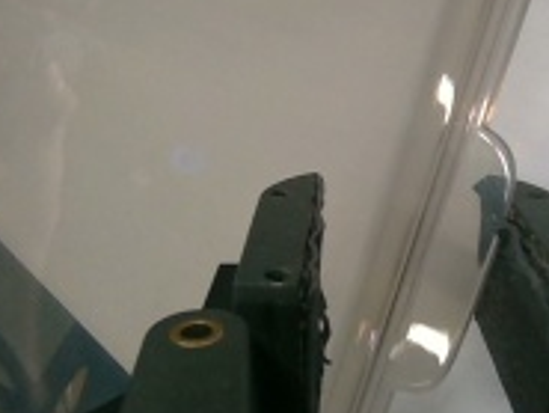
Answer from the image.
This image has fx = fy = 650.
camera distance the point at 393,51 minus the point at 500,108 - 2.1 centimeters
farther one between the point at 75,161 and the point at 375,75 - The point at 75,161
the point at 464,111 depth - 13.8 centimeters
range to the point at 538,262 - 7.9 centimeters
